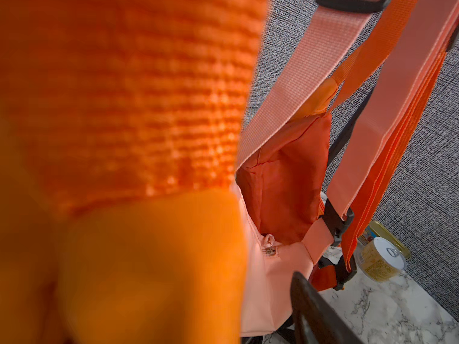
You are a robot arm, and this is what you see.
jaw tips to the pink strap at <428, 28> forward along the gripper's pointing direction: 11.6 centimeters
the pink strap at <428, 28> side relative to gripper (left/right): right
